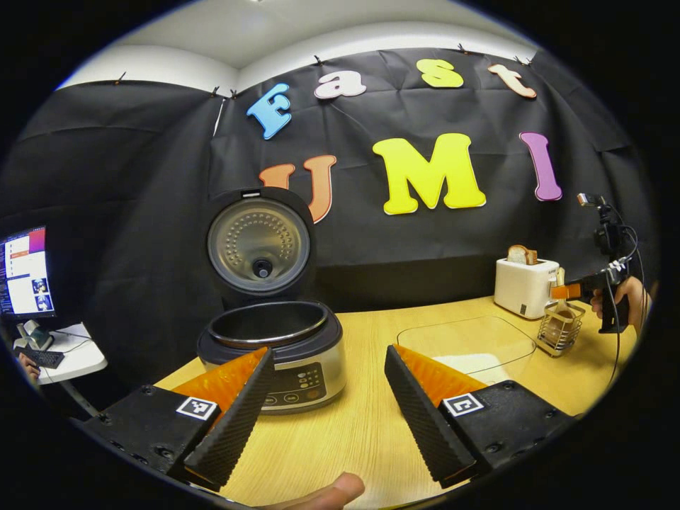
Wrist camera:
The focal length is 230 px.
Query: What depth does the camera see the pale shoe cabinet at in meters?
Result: Not in this picture.
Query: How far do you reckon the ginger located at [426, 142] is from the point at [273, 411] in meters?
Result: No ginger in view.
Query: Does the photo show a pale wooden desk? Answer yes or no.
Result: Yes.
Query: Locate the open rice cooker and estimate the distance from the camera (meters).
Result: [316, 351], 0.220 m
